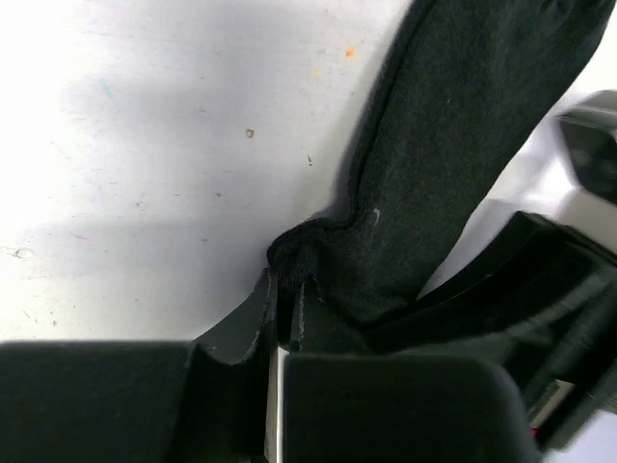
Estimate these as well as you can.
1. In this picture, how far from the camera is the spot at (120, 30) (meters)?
About 0.094 m
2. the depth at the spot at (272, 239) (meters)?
About 0.147 m
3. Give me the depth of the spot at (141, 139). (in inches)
About 4.3 in
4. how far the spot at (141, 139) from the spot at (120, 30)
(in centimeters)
About 2.8 cm
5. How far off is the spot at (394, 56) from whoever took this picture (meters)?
About 0.134 m
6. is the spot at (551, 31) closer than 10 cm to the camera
No
